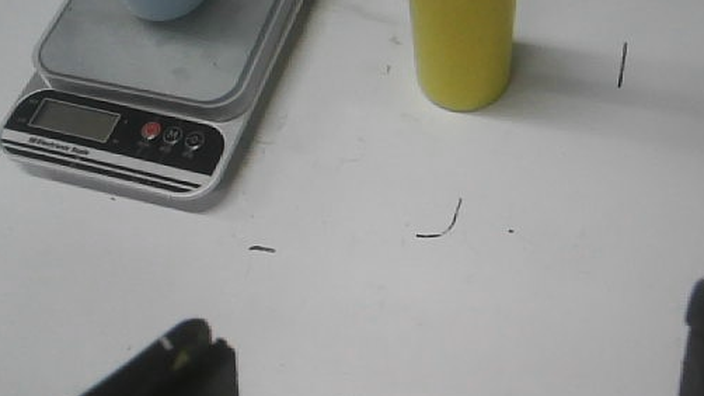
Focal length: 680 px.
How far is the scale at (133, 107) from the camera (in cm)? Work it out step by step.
Physical size ≈ 14.7 cm
Opposite edges: (60, 11), (261, 100)
Size in pixels = √((261 − 60)² + (100 − 11)²) = 220 px
Depth = focal length × physical size ÷ size in pixels = 680 × 14.7 ÷ 220 = 45.4 cm
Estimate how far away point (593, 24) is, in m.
0.474
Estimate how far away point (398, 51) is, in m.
0.467
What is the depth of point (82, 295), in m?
0.390
